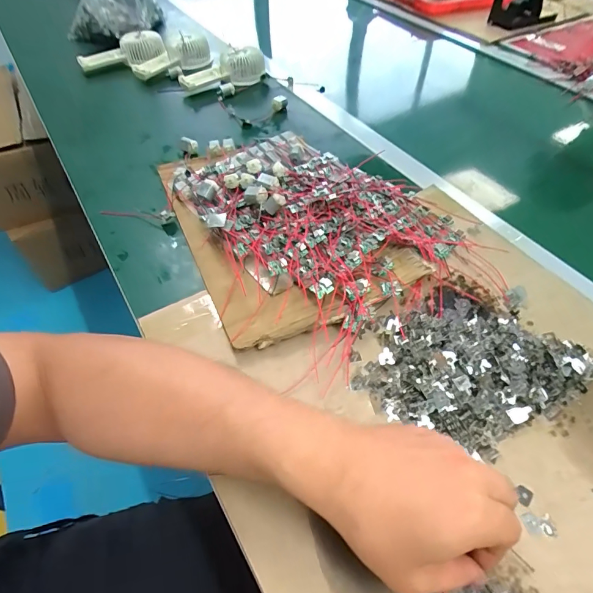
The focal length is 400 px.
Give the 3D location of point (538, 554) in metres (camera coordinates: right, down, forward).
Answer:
(0.168, 0.179, 0.275)

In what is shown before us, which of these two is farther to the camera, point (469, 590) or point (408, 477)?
point (469, 590)

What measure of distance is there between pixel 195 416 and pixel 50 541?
1.100 ft

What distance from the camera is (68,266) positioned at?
4.694 feet

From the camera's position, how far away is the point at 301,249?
421 mm

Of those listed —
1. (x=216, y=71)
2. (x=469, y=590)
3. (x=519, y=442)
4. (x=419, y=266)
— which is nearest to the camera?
(x=469, y=590)

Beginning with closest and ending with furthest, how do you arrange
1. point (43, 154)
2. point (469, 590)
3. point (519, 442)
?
point (469, 590), point (519, 442), point (43, 154)

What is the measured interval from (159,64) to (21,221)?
78.4cm

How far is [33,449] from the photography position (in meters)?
1.058

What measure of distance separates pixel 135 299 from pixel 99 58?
62.0 centimetres

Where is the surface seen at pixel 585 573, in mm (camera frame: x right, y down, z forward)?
(197, 189, 269)

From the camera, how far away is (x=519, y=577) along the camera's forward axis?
10.48 inches

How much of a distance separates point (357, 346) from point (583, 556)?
221mm

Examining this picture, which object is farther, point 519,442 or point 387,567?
point 519,442

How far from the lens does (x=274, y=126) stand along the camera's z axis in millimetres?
675

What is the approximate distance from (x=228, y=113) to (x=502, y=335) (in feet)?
1.845

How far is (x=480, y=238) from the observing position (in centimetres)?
47.1

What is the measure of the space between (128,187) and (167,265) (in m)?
0.212

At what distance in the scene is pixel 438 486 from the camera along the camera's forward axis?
22.3cm

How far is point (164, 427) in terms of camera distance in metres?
0.269

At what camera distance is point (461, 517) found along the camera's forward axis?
21.3cm

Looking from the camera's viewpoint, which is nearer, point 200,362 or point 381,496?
point 381,496

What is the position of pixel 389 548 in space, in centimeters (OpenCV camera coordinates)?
(5.1, 14.0, 21.9)
